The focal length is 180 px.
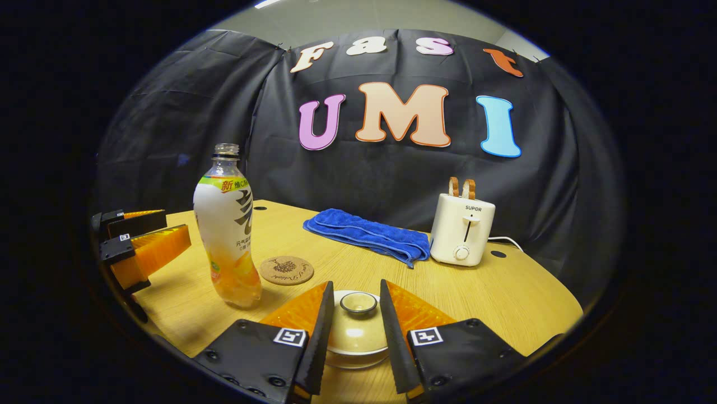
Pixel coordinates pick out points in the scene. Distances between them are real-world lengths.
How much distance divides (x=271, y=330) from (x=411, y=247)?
1.273ft

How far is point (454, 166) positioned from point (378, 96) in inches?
19.36

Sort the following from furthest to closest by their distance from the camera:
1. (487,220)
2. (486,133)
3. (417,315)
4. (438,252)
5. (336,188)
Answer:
(336,188) → (486,133) → (438,252) → (487,220) → (417,315)

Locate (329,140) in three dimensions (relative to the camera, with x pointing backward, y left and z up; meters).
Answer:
(-0.808, 0.148, 0.364)

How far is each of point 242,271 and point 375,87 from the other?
0.921 m

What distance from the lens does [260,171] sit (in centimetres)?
99.9

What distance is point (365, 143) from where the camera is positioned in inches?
29.30

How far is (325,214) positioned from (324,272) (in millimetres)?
304

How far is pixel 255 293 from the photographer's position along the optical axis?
0.165 metres

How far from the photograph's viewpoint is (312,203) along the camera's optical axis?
2.898 ft

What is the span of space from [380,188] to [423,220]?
0.776 ft

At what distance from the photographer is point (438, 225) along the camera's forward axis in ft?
1.314

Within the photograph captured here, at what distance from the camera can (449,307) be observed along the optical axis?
0.214 metres

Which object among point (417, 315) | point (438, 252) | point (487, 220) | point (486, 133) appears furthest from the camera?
point (486, 133)

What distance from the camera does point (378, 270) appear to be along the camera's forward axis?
334 mm

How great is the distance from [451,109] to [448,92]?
0.109 metres

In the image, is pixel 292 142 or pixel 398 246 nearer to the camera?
pixel 398 246

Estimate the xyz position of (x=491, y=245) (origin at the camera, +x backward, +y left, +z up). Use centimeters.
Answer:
(-51.1, -48.0, -16.0)

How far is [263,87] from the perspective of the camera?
0.920 metres

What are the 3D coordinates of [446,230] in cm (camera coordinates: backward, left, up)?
(-37.1, -19.6, -6.1)

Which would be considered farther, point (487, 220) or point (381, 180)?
point (381, 180)

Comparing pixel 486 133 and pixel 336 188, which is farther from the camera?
pixel 336 188

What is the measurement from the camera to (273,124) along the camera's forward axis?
93.8 centimetres
